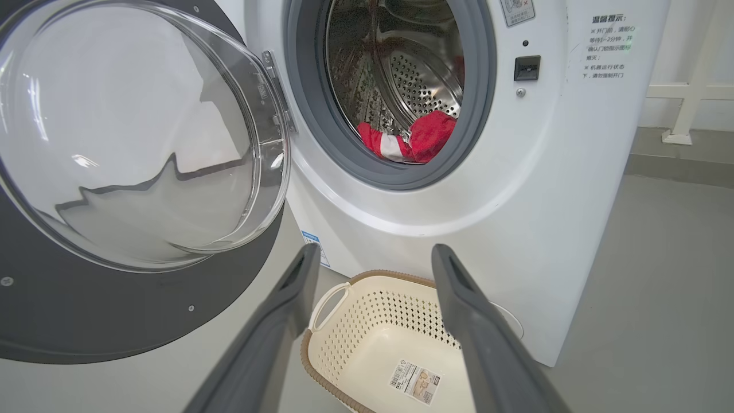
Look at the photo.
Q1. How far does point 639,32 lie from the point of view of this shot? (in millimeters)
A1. Point 639,32 sits about 199 millimeters away.

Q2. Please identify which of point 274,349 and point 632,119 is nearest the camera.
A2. That's point 274,349.

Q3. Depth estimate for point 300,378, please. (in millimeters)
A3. Around 579 millimeters.

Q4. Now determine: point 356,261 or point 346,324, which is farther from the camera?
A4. Point 356,261 is the farther one.

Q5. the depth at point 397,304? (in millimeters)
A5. The depth is 589 millimeters.

